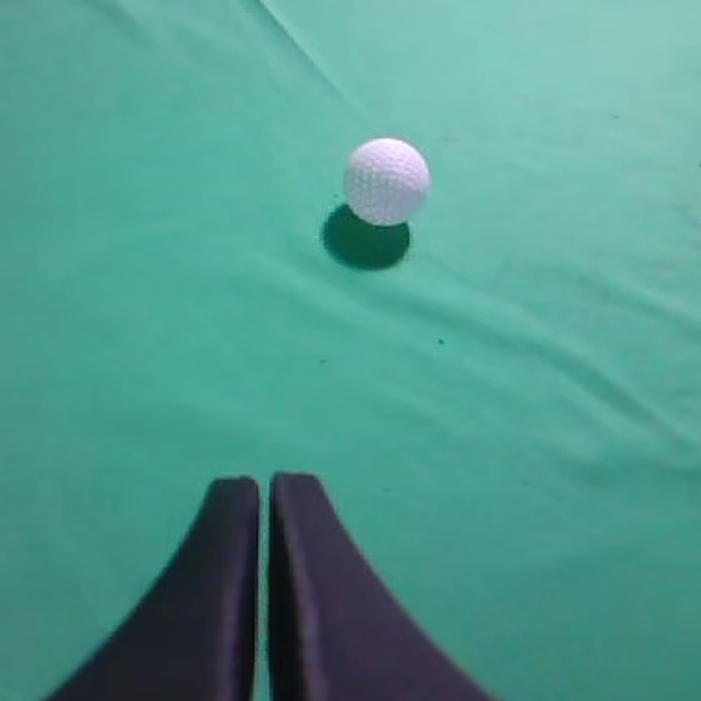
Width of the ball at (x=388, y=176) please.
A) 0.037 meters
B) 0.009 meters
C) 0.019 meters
A)
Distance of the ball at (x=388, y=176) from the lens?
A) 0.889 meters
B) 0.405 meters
B)
